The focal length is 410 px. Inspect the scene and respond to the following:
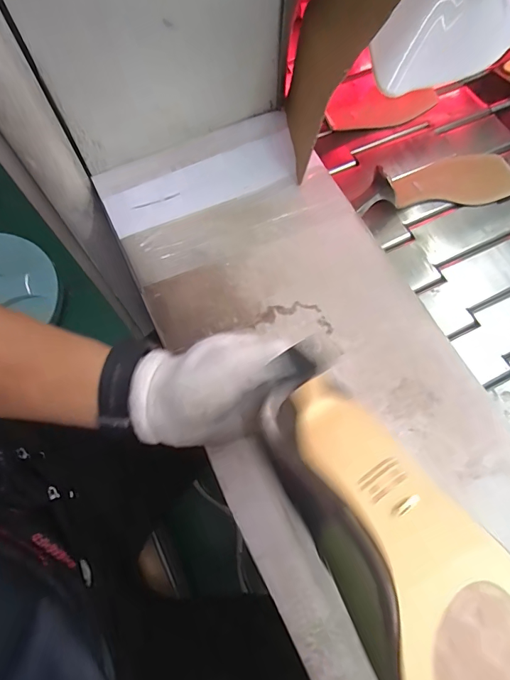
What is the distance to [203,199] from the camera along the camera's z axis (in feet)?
1.459

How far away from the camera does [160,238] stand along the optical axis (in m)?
0.426

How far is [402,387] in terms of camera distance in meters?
0.376

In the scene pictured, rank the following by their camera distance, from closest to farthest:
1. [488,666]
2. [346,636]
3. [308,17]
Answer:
[488,666], [346,636], [308,17]

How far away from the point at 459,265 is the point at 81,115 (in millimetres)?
446

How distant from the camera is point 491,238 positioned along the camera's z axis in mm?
493

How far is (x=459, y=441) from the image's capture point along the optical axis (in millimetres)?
359

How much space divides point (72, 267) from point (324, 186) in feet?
3.658

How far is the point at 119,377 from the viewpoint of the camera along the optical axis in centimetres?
30.7

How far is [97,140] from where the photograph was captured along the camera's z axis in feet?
1.381

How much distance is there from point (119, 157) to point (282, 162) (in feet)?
0.604

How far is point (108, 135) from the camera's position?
0.423 m

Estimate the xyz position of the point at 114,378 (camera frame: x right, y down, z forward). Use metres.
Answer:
(-0.106, 0.029, 0.306)

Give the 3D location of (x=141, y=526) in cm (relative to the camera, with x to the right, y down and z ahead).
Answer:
(-13.9, 22.8, 50.6)

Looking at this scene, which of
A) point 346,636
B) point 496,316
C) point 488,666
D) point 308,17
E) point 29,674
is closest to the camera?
point 488,666

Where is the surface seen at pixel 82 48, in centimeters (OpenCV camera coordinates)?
(-14.9, -25.1, 34.2)

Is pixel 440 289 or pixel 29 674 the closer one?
pixel 29 674

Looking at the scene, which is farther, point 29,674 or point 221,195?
point 221,195

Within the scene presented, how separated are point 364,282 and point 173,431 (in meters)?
0.242

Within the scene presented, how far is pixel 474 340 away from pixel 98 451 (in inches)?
17.44

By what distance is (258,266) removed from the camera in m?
0.412

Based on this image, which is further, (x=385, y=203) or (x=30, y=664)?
(x=385, y=203)

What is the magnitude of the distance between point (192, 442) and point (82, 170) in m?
0.309
